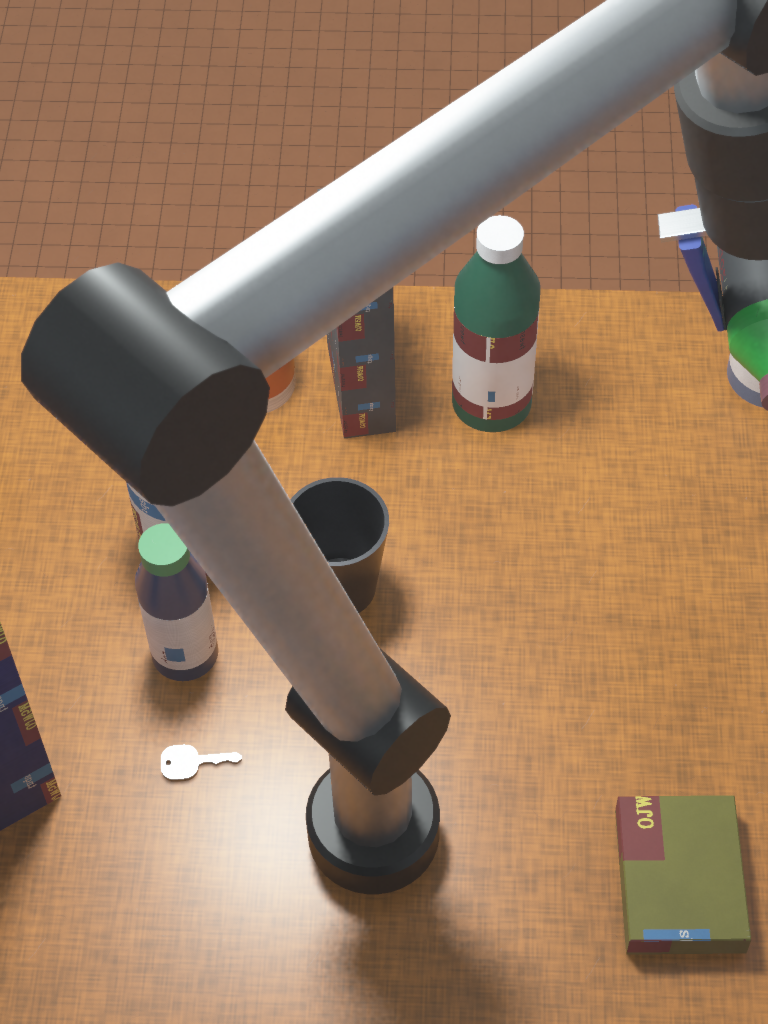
distance from the cup @ (347, 531) to the bottle @ (495, 330) in metres?
0.17 m

Depth estimate for the cup @ (347, 531), please. [metres]
1.29 m

Who's farther from the camera here, the surface at (513, 373) or the surface at (309, 283)?
the surface at (513, 373)

Could you tell me how far apart the surface at (513, 373) and the surface at (309, 283) really are in metres?
0.61 m

